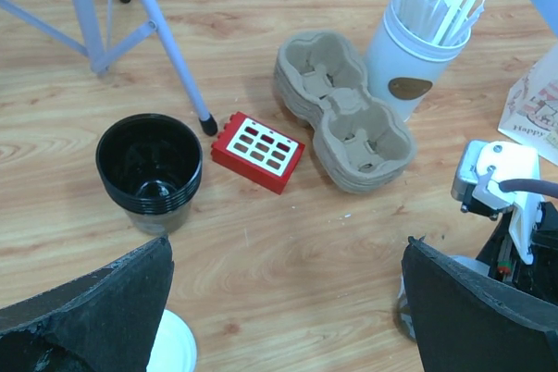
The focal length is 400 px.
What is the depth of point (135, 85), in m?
0.524
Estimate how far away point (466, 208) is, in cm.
26.8
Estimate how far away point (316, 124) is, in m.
0.493
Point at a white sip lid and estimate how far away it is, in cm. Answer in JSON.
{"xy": [173, 353], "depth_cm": 36.2}
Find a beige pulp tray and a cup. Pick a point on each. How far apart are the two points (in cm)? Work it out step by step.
Beige pulp tray: pixel (364, 141), depth ≈ 51.4 cm
Cup: pixel (149, 150), depth ≈ 39.5 cm
Offset in the image plane ≈ 23.5 cm
Depth offset = 51.4 - 39.5 = 11.9 cm
Straight-line distance = √(offset in the image plane² + depth offset²) = √(23.5² + 11.9²) = 26.3 cm
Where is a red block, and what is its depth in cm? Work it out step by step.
Location: (253, 149)
Edge pixels: (220, 133), (293, 170)
Span in pixels = √((293 - 220)² + (170 - 133)²) = 82 px
Actual span ≈ 9.8 cm
Depth = focal length · actual span / span in pixels = 400 · 9.8 / 82 = 47.8 cm
